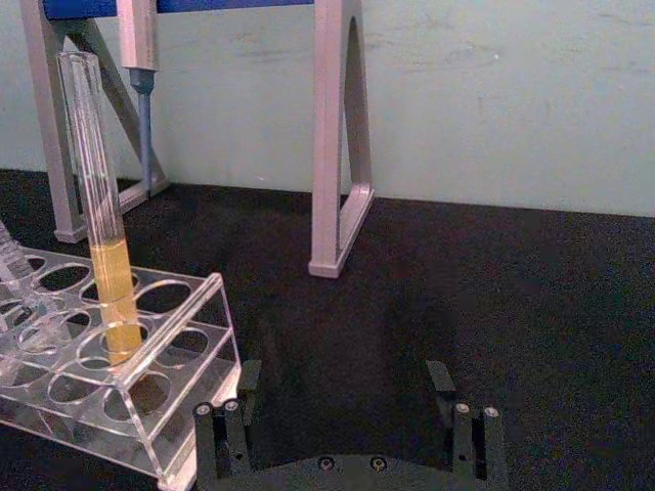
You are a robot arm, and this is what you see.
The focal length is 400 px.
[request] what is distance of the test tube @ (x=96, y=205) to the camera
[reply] 213 mm
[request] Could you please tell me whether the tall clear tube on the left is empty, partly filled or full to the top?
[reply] It is partly filled, with yellow liquid in its lower part.
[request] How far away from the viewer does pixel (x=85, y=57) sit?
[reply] 194 mm
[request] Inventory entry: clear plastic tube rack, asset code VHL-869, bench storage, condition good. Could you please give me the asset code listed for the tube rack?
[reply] VHL-869
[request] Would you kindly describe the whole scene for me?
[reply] A clear plastic rack on the left holds a tall tube of yellow liquid, with another clear ribbed object at the edge of the photo. Behind it, a grey stand with a blue top holds a pipette-like tool. Dark gripper fingers reach in from the bottom over a black surface, in front of a pale green wall.
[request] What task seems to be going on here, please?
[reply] Laboratory work, probably handling test tubes
